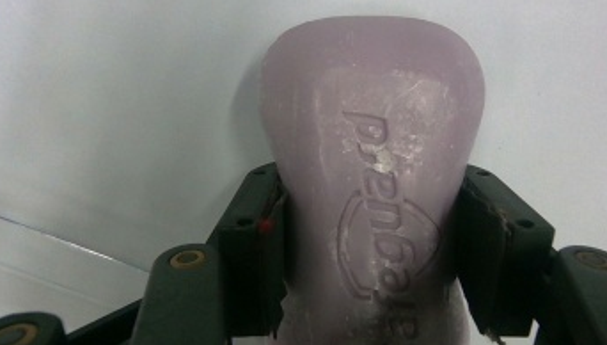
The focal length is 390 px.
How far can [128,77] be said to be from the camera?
0.106 metres

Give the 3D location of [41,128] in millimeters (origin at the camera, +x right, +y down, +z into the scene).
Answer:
(-71, -12, 109)

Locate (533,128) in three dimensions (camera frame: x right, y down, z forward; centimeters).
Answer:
(6.6, -1.2, 10.5)

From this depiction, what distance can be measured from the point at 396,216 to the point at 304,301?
27 millimetres

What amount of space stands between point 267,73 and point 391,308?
0.053m

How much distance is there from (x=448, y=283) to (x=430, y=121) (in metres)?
0.034

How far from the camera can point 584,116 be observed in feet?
0.344

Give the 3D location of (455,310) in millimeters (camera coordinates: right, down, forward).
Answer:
(33, 30, 79)

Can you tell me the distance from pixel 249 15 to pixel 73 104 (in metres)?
0.053

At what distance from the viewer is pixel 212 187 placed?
0.362 feet

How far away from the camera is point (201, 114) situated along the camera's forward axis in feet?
0.352

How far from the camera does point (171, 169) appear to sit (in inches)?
4.32

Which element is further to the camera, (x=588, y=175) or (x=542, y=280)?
(x=588, y=175)

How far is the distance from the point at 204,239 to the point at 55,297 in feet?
0.155

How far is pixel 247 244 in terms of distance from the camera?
69 mm

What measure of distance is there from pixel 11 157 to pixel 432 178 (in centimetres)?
11.1

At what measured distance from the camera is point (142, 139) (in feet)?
0.357

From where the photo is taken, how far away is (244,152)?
0.109 m

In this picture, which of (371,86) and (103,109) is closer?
(371,86)

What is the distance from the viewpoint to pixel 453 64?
0.235 feet

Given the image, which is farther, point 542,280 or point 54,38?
point 54,38
